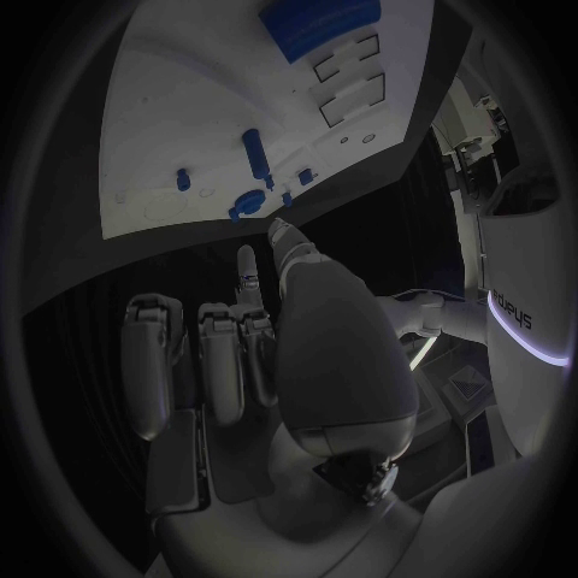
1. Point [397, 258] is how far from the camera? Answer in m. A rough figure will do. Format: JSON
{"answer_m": 1.15}
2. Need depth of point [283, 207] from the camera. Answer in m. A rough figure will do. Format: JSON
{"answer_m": 0.44}
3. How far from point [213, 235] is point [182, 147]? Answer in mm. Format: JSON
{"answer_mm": 328}
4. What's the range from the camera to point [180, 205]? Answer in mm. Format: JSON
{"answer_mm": 195}
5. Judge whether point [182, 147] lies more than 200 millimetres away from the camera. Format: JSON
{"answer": false}
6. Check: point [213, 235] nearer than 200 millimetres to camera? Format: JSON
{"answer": false}
